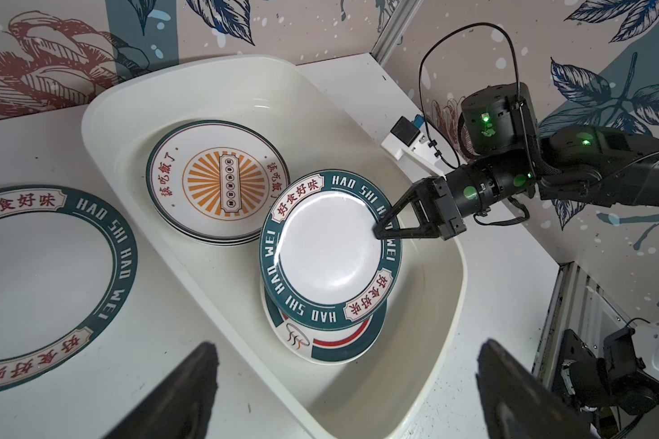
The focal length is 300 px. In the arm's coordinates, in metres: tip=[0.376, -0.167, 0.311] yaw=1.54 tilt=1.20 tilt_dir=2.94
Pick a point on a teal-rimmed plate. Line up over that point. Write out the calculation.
Teal-rimmed plate: at (327, 253)
Spot straight below the gripper: (219, 425)
Offset right in the image ≈ 0.082 m
Offset up in the image ≈ 0.160 m
Image right, in the arm's axes = (cos(yaw), sin(yaw)) = (cos(1.54), sin(1.54)) = (0.031, 1.000)
Image up, in the arm's axes = (-sin(yaw), cos(yaw)) = (-1.000, 0.031)
Move = offset right · image right + offset up · image up = 0.082 · (0.031, 1.000) + 0.160 · (-1.000, 0.031) = (-0.157, 0.087) m
New position = tip + move = (0.376, -0.167) + (-0.157, 0.087) = (0.219, -0.080) m
Distance to move = √((-0.157)² + 0.087²) = 0.179 m
Lined up already (within 0.02 m)? 0.179 ≥ 0.02, so no
